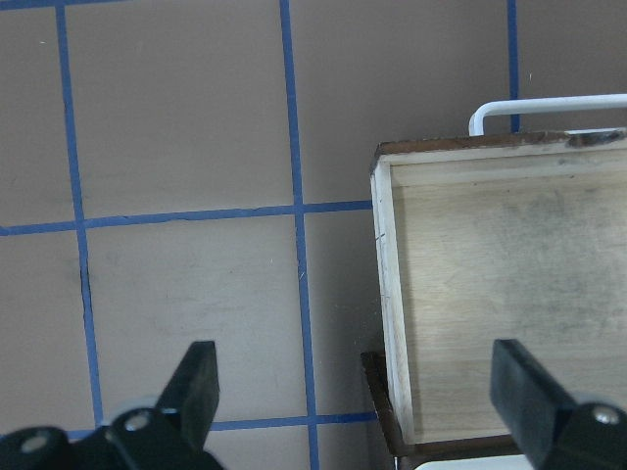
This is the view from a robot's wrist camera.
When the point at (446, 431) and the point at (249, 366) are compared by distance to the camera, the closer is the point at (446, 431).
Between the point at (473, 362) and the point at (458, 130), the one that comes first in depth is the point at (473, 362).
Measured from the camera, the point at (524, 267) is 39.3 cm away.
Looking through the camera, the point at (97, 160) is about 49.8 cm away.
